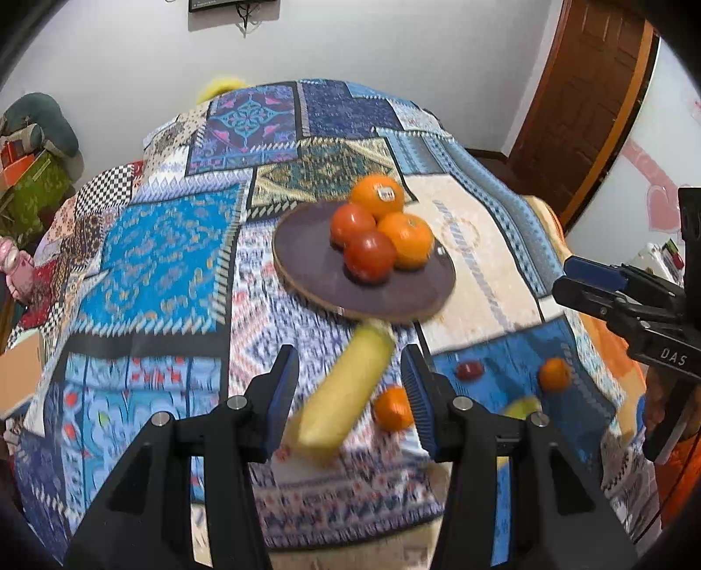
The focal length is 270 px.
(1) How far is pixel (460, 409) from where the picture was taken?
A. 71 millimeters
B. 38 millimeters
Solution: A.
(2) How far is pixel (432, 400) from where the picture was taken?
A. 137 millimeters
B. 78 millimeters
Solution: B.
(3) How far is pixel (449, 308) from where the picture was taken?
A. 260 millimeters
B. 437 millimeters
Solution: A.
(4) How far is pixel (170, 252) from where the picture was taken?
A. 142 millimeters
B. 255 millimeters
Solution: B.
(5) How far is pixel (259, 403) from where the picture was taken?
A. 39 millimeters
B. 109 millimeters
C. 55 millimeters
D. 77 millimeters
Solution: D.
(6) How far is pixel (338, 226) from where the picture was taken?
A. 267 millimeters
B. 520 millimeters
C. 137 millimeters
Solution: A.
